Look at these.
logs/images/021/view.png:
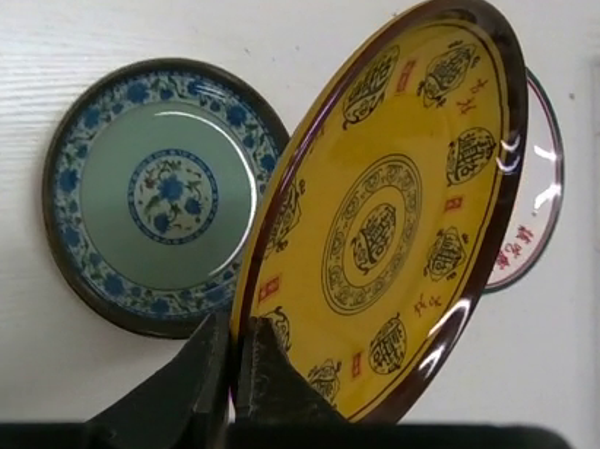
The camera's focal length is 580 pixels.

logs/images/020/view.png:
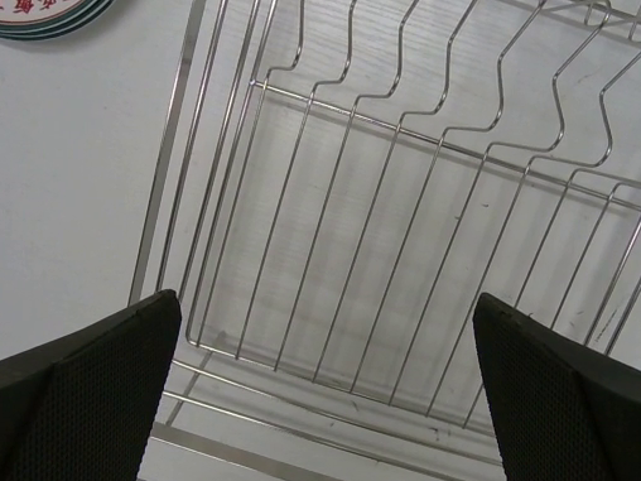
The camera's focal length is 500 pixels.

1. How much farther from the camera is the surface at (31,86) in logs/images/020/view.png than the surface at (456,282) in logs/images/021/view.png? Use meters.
0.145
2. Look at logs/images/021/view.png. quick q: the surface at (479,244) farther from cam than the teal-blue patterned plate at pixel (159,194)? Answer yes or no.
no
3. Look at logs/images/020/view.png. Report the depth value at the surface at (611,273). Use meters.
0.354
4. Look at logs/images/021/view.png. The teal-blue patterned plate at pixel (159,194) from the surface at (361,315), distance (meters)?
0.164
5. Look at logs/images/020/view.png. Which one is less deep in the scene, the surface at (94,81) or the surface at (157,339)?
surface at (157,339)
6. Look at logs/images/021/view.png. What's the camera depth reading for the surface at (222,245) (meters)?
0.339
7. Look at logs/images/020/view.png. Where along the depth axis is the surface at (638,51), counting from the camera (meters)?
0.321
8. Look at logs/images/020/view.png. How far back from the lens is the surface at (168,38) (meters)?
0.353
